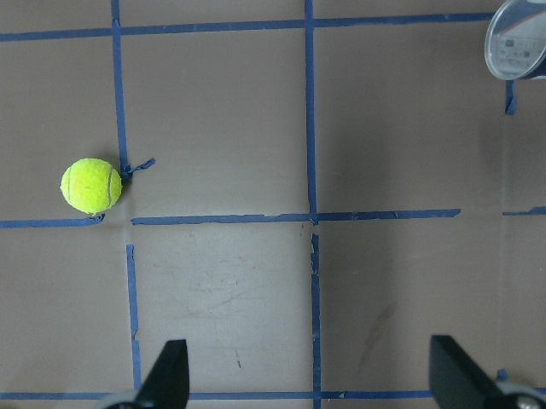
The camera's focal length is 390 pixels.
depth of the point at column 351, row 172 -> It's roughly 0.495 m from the lens.
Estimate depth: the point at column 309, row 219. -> 0.502 m or so.
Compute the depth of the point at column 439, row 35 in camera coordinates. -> 0.477 m from the camera.
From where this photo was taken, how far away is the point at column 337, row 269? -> Depth: 0.507 m.
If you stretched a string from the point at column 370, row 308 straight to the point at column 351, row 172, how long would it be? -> 0.177 m or so.
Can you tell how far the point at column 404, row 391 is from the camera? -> Maybe 0.520 m.
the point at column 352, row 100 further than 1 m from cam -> nope
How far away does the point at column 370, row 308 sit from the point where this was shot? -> Depth: 0.511 m.
